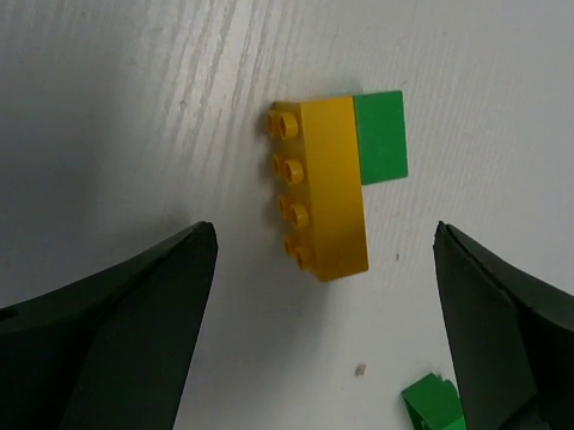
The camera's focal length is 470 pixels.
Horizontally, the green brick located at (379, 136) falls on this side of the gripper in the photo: right
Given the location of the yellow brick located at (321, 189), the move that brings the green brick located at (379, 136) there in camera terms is 2.0 centimetres to the left, 1.8 centimetres down and 0.6 centimetres back.
